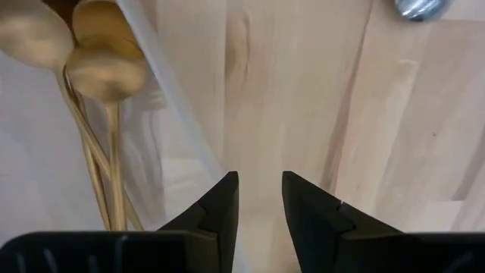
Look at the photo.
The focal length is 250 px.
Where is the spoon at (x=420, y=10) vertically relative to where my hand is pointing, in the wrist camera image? 7.7 centimetres up in the tool frame.
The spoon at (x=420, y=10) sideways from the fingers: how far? Best guess: 10.4 centimetres to the right.
